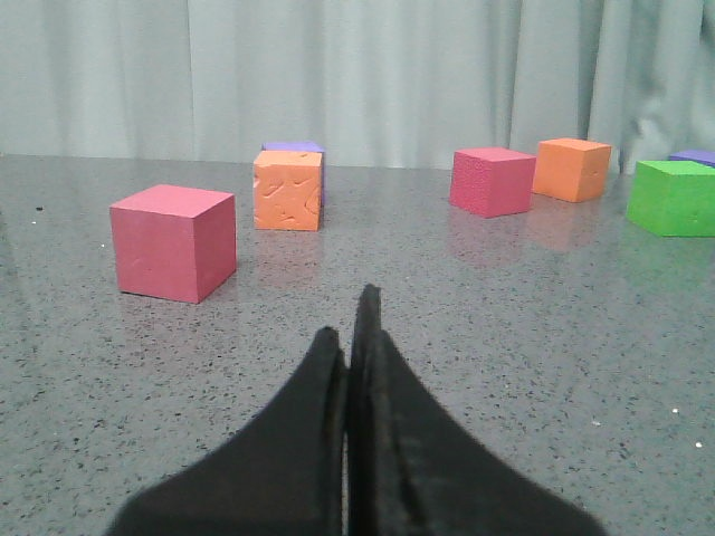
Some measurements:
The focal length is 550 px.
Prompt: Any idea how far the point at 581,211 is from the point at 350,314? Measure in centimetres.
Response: roughly 35.4 centimetres

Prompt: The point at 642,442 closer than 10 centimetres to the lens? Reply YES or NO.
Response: NO

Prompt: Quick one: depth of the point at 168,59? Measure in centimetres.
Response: roughly 73.2 centimetres

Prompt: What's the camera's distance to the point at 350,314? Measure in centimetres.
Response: roughly 35.4 centimetres

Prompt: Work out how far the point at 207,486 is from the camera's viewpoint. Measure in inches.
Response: roughly 2.4 inches

